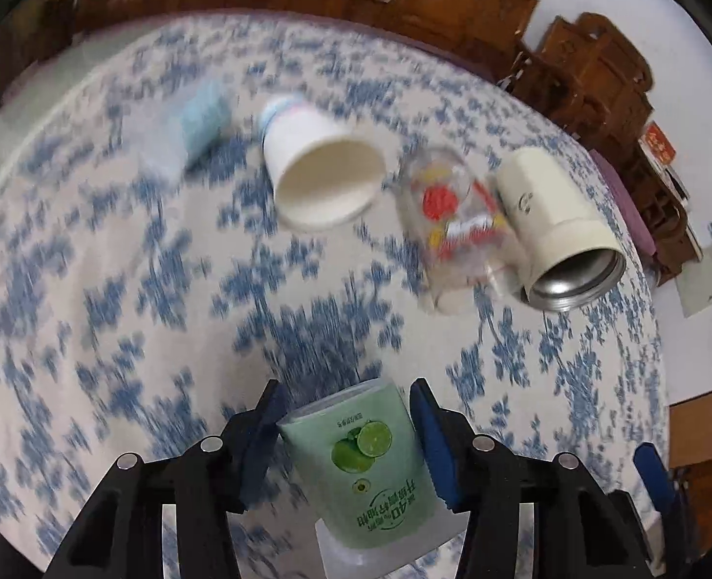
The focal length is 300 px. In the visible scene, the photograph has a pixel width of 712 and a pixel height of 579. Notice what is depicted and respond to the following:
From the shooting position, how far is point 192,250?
0.540 feet

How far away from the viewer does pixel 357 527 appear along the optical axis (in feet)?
0.252

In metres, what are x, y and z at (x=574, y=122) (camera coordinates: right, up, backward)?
(0.648, 0.509, -0.613)

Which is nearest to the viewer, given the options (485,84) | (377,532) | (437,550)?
(377,532)

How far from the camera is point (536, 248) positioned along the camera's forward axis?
18.7 centimetres

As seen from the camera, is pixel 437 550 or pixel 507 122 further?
pixel 507 122

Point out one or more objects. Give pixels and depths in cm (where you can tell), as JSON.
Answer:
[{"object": "white paper cup", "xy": [319, 173], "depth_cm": 16.5}, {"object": "printed glass", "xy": [456, 227]}, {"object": "cream steel tumbler", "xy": [559, 233], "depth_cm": 17.1}, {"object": "green lime-print cup", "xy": [368, 472], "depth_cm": 8.3}, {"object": "light blue plastic cup", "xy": [192, 120], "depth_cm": 15.6}]

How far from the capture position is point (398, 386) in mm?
163

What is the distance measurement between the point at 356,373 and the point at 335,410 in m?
0.066

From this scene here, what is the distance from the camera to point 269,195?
0.644ft

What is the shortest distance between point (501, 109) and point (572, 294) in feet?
1.249

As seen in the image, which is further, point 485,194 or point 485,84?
point 485,84

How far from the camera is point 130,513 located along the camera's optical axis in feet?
0.124

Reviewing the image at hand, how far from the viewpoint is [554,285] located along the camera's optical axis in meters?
0.223

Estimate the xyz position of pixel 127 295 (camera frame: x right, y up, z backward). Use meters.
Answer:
(-0.136, -0.001, -0.141)

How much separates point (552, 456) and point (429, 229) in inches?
7.73

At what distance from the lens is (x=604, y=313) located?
0.258m

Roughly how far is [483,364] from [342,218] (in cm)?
13.7
